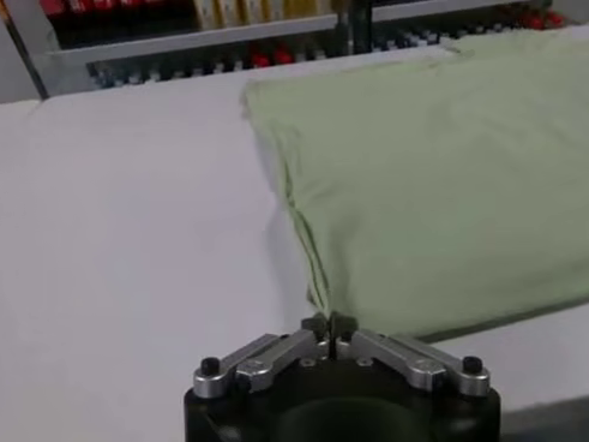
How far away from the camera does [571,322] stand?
261 mm

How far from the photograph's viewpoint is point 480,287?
0.28 meters

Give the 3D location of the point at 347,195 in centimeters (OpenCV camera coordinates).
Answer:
(4.9, -2.4, 36.7)

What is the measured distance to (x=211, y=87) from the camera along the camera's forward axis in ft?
2.00

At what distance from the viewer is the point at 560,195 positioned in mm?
347

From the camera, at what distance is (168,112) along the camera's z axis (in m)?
0.55

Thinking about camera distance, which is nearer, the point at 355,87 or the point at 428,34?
the point at 355,87

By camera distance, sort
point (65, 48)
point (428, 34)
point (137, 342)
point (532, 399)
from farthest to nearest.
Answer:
1. point (428, 34)
2. point (65, 48)
3. point (137, 342)
4. point (532, 399)

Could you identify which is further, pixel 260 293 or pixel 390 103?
pixel 390 103

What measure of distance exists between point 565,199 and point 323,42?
1.31 metres

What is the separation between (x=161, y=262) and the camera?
0.34 metres

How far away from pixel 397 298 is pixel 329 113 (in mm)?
280

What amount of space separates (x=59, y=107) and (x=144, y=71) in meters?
0.92

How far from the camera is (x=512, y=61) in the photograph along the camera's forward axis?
0.56 m

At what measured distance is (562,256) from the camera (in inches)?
11.67

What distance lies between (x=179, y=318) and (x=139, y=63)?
1.42 metres

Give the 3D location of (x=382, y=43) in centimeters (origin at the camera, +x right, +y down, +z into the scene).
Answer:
(33.0, -66.5, 146.9)

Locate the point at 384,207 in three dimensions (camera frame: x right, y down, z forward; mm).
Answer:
(82, -12, 354)

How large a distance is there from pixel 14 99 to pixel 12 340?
206.4 cm

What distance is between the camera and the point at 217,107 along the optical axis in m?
0.55

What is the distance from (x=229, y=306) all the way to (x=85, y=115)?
430 mm

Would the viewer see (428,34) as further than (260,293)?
Yes

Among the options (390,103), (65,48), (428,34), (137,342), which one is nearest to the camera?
(137,342)
